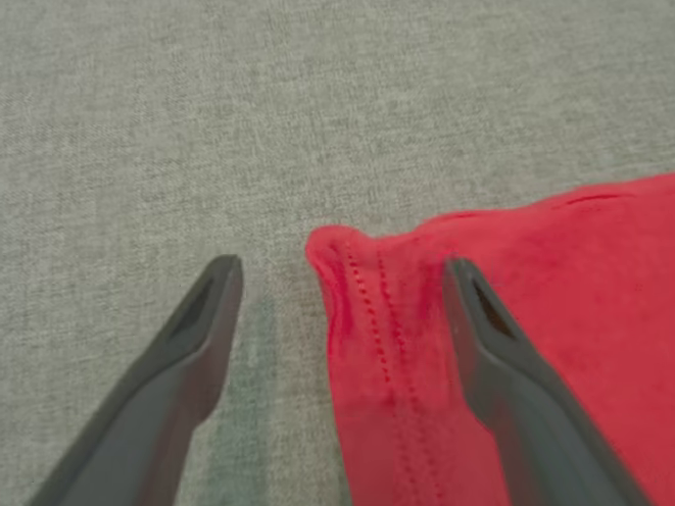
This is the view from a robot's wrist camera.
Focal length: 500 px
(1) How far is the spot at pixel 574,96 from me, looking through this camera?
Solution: 0.147 m
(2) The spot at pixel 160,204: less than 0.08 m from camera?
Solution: No
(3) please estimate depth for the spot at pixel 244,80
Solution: 0.153 m
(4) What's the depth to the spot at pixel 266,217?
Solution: 0.134 m
